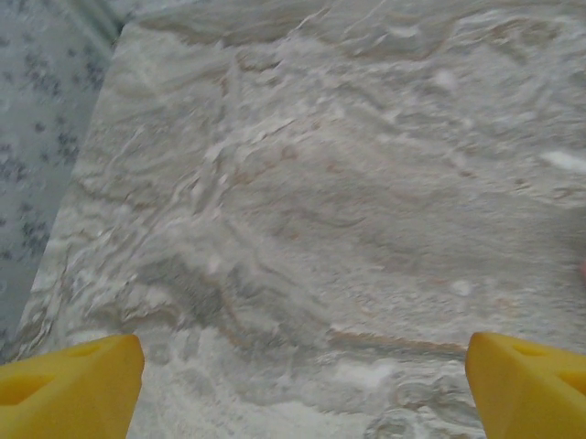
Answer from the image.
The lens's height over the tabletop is 244mm.
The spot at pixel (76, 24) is 27mm above the tabletop.
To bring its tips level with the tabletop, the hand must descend 148mm.
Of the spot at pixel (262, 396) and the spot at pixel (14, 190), the spot at pixel (14, 190) is higher.
